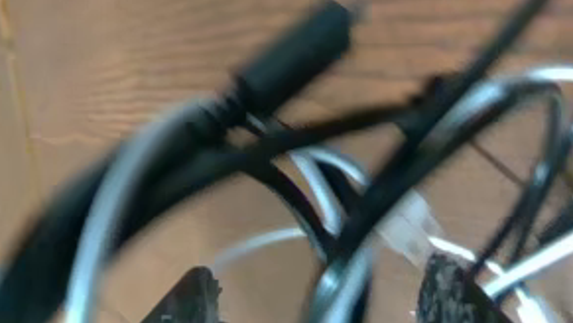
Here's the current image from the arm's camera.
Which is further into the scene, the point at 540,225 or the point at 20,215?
the point at 20,215
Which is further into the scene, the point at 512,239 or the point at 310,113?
the point at 310,113
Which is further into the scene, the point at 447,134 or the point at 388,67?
the point at 388,67
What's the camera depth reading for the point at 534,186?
~241 mm
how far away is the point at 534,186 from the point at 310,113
~136 mm
